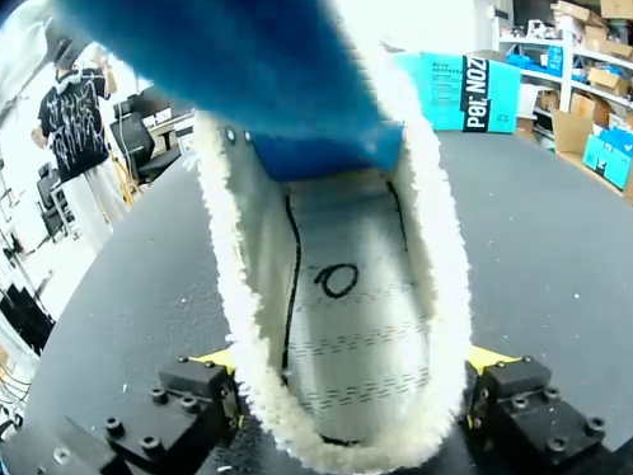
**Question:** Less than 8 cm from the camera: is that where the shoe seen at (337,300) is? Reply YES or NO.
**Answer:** NO.

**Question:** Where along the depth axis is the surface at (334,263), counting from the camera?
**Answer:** Looks like 14.4 cm.

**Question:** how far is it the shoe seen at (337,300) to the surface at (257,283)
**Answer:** Somewhere around 5.0 cm.

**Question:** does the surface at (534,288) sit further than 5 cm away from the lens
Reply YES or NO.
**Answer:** YES.

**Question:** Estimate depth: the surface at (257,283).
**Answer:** It's about 9.2 cm away.

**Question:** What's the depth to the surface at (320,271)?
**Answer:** The camera is 14.3 cm from the surface at (320,271).

